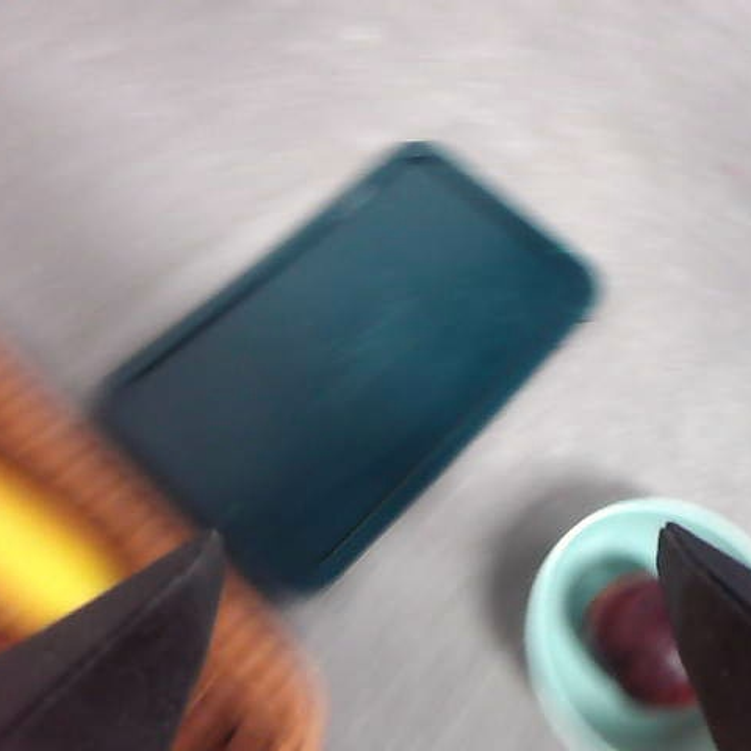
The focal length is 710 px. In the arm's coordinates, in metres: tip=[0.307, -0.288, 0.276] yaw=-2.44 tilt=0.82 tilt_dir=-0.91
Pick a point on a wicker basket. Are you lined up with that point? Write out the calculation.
Wicker basket: at (255, 697)
Spot straight below the gripper: (427, 664)
Gap right in the picture ≈ -0.072 m
Gap up in the picture ≈ -0.016 m
Picture right, in the arm's axes = (cos(yaw), sin(yaw)) = (cos(-2.44), sin(-2.44)) = (-0.764, -0.645)
Picture up, in the arm's axes = (-sin(yaw), cos(yaw)) = (0.645, -0.764)
Move = gap right × picture right + gap up × picture up = -0.072 × (-0.764, -0.645) + (-0.016) × (0.645, -0.764) = (0.045, 0.059) m
Goal = tip + move = (0.307, -0.288) + (0.045, 0.059) = (0.352, -0.229) m
Distance to move = √(0.045² + 0.059²) = 0.074 m
Lined up (within 0.02 m)? 0.074 ≥ 0.02, so no
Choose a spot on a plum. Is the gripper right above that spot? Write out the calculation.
Plum: at (628, 629)
Spot straight below the gripper: (427, 664)
Gap right in the picture ≈ 0.086 m
Gap up in the picture ≈ 0.011 m
Picture right, in the arm's axes = (cos(yaw), sin(yaw)) = (cos(-2.44), sin(-2.44)) = (-0.764, -0.645)
Picture up, in the arm's axes = (-sin(yaw), cos(yaw)) = (0.645, -0.764)
Move = gap right × picture right + gap up × picture up = 0.086 × (-0.764, -0.645) + 0.011 × (0.645, -0.764) = (-0.059, -0.064) m
Goal = tip + move = (0.307, -0.288) + (-0.059, -0.064) = (0.248, -0.352) m
Distance to move = √((-0.059)² + (-0.064)²) = 0.087 m
Lined up (within 0.02 m)? 0.087 ≥ 0.02, so no
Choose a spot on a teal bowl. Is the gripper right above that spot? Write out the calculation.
Teal bowl: at (614, 540)
Spot straight below the gripper: (427, 664)
Gap right in the picture ≈ 0.098 m
Gap up in the picture ≈ 0.061 m
Picture right, in the arm's axes = (cos(yaw), sin(yaw)) = (cos(-2.44), sin(-2.44)) = (-0.764, -0.645)
Picture up, in the arm's axes = (-sin(yaw), cos(yaw)) = (0.645, -0.764)
Move = gap right × picture right + gap up × picture up = 0.098 × (-0.764, -0.645) + 0.061 × (0.645, -0.764) = (-0.036, -0.110) m
Goal = tip + move = (0.307, -0.288) + (-0.036, -0.110) = (0.271, -0.398) m
Distance to move = √((-0.036)² + (-0.110)²) = 0.116 m
Lined up (within 0.02 m)? 0.116 ≥ 0.02, so no
